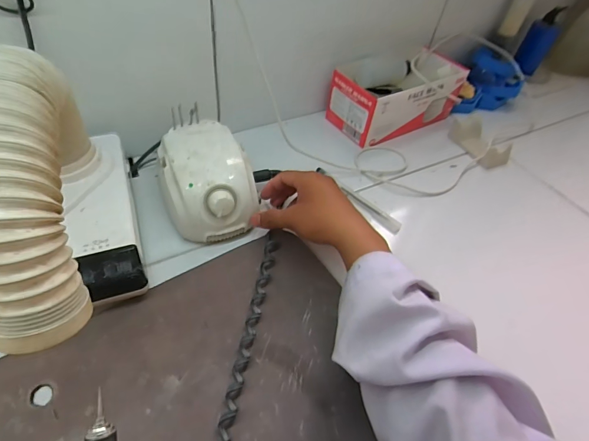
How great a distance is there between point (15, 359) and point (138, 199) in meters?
0.223

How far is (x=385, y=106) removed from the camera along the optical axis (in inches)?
21.19

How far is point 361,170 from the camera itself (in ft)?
1.790

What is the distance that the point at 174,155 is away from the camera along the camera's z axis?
0.412 m

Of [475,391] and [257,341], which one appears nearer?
[475,391]

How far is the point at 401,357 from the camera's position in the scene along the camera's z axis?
275 millimetres

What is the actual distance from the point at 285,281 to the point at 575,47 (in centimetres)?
87.2

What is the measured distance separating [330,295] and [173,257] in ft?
0.603

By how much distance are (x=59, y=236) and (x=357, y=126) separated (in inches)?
17.67

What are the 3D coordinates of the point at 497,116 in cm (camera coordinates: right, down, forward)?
(38.0, -19.5, 70.6)

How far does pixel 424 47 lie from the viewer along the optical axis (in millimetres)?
660

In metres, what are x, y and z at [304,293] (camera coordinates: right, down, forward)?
(0.010, 0.080, 0.399)

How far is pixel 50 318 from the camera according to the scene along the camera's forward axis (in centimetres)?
22.6

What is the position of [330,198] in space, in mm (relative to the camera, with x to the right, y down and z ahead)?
(37, -23, 384)

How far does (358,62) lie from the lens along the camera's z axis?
0.597 m

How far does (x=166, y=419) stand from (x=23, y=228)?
19.8 cm

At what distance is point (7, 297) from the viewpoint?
8.30 inches

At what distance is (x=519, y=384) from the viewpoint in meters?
0.279

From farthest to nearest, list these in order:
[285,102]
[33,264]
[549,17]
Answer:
[549,17] > [285,102] > [33,264]

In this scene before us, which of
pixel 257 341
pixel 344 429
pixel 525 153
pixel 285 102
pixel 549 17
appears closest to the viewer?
pixel 344 429

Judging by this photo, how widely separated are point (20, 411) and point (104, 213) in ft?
0.609

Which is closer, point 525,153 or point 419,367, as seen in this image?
point 419,367

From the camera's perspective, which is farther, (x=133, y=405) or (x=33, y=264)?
(x=133, y=405)
